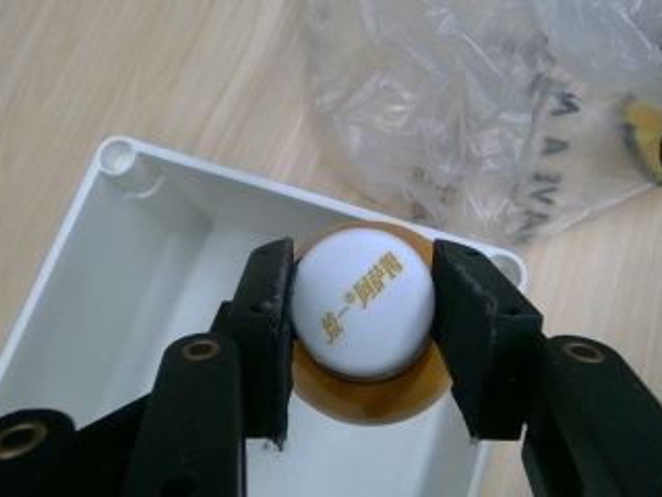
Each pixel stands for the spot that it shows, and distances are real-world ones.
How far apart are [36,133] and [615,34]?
1.088ft

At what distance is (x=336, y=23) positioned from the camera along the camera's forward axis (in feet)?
0.97

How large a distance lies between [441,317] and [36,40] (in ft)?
1.18

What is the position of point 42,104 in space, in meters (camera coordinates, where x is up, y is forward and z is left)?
(0.098, 0.300, 0.197)

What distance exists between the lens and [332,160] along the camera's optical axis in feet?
0.91

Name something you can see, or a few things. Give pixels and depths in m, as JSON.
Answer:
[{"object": "bottle", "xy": [365, 330], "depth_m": 0.089}, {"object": "white cap", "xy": [363, 301], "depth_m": 0.091}, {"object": "tray", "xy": [129, 272], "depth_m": 0.239}]

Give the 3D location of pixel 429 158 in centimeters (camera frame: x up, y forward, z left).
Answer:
(4.3, 21.5, -4.7)

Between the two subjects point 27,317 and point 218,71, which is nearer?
point 27,317

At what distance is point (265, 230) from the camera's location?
0.828ft

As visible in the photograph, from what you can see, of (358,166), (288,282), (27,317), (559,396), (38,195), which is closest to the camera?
(559,396)

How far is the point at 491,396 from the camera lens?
2.99 inches

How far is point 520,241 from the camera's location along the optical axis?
0.834 ft

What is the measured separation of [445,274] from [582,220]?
0.20 metres

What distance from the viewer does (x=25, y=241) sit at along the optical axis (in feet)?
0.91

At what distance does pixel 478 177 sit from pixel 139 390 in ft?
0.71

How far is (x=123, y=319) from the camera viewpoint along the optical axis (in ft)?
0.81

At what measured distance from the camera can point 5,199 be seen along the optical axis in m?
0.28

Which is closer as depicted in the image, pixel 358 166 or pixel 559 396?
pixel 559 396
